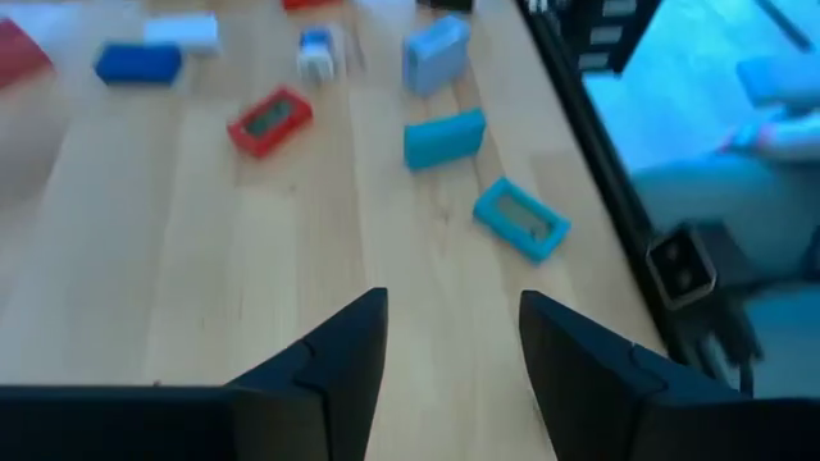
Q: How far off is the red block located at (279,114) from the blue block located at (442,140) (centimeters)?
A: As the crow flies, the blue block located at (442,140) to the red block located at (279,114) is 13.7 cm.
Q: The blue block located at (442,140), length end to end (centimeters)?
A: The physical length of the blue block located at (442,140) comes to roughly 6.4 cm.
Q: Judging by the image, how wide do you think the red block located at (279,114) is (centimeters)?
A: The red block located at (279,114) is roughly 3.8 cm across.
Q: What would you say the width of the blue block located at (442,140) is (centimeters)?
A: The width of the blue block located at (442,140) is 3.4 cm.
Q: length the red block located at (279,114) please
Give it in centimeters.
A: The maximum extent of the red block located at (279,114) is roughly 6.6 cm.
